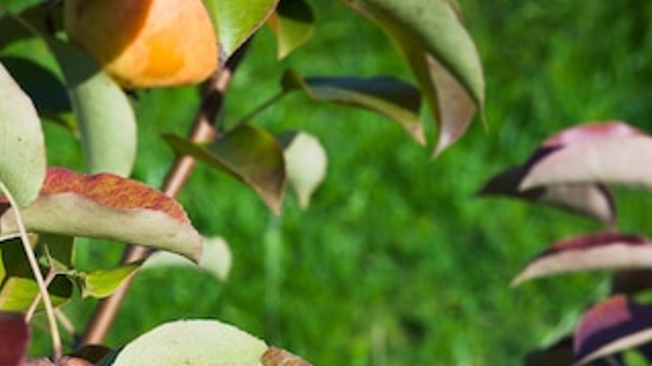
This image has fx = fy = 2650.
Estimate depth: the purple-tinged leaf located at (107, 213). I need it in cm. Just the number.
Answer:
72.9
